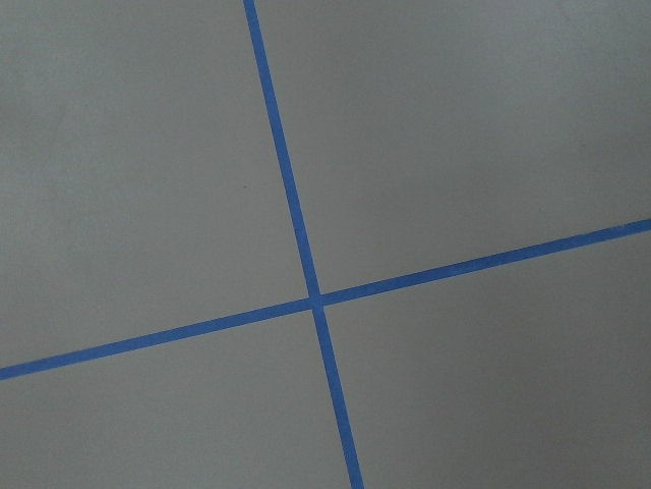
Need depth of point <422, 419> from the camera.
0.382 metres.
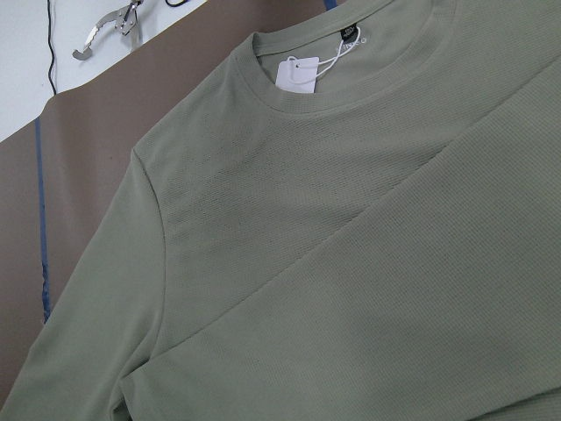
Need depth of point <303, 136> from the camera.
0.342 metres.
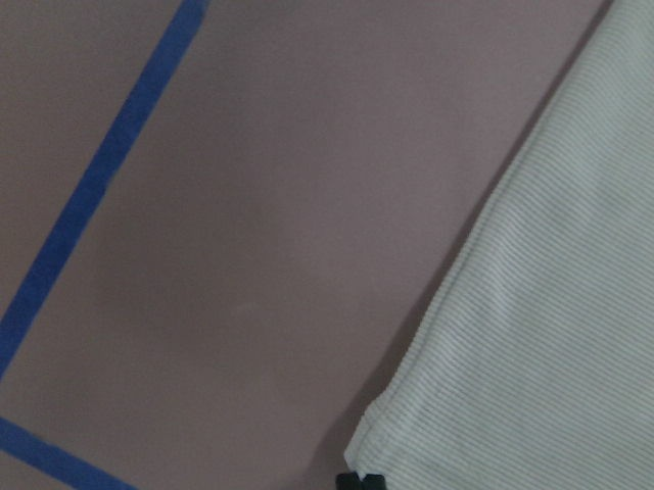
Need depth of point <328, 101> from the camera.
0.167 metres.
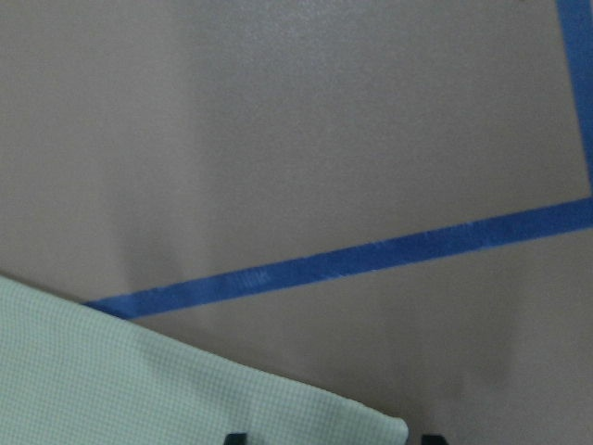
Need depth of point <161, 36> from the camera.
0.156 metres.
